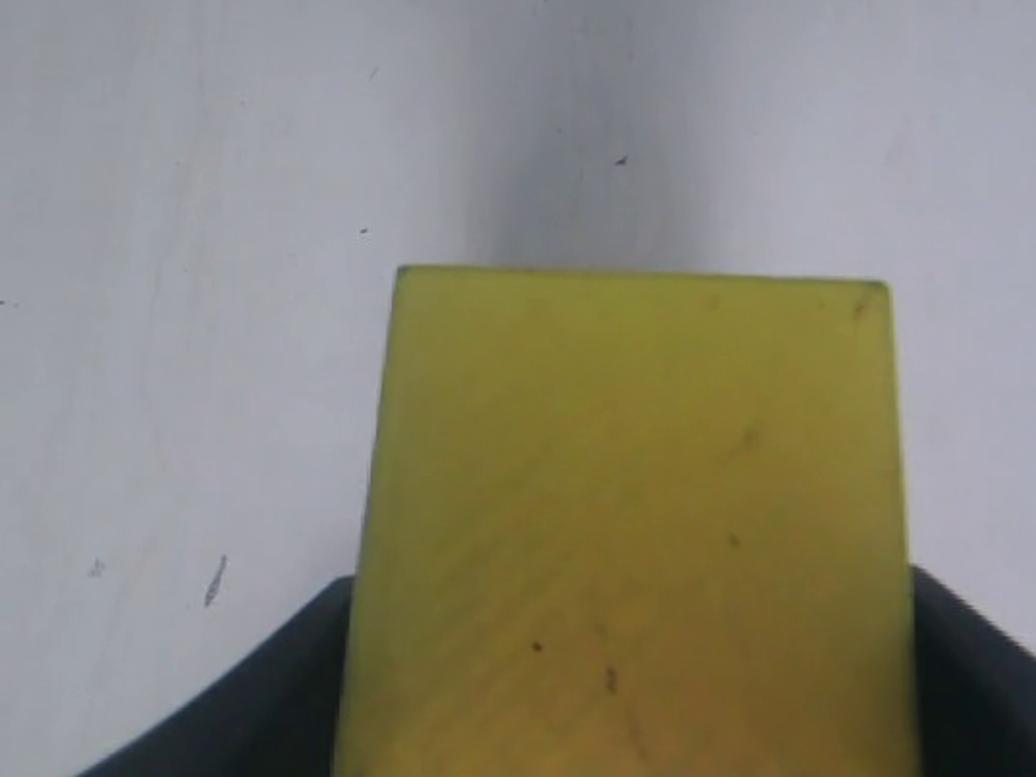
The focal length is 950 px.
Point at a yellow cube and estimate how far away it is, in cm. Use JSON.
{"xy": [631, 587], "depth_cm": 9.9}
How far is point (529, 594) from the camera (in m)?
0.099
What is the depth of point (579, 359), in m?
0.107
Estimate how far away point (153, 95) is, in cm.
30.5
